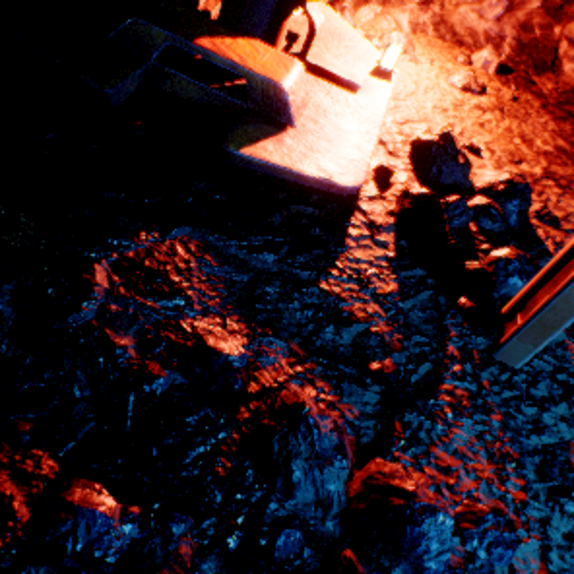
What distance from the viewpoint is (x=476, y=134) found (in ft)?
12.5

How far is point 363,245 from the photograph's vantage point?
8.37 ft

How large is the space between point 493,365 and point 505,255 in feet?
1.75

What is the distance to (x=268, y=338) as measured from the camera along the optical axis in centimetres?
211

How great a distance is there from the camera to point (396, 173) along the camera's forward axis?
306 cm

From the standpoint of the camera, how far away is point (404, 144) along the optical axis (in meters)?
3.35

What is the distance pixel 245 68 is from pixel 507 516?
2.01m

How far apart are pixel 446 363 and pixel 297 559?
0.95 m

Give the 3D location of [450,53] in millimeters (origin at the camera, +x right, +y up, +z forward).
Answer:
(1184, 1722, 4758)

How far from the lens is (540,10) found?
4.94m

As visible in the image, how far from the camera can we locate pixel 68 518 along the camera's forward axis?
1.41 meters

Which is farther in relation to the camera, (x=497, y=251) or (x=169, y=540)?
(x=497, y=251)

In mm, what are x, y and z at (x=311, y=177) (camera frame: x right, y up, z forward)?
(87, 448, 2587)

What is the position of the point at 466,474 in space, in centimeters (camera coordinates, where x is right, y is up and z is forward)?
(56, -60, 203)

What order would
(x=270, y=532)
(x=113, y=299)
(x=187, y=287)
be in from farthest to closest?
(x=187, y=287) → (x=113, y=299) → (x=270, y=532)

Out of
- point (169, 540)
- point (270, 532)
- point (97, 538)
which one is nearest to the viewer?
point (97, 538)

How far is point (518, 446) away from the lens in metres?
2.17

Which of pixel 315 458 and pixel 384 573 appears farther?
pixel 315 458

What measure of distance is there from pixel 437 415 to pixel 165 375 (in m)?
0.94

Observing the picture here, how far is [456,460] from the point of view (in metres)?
2.05

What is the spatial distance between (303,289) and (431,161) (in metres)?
1.24

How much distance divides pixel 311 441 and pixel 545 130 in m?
3.29

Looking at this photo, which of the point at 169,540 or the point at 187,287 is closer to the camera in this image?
the point at 169,540
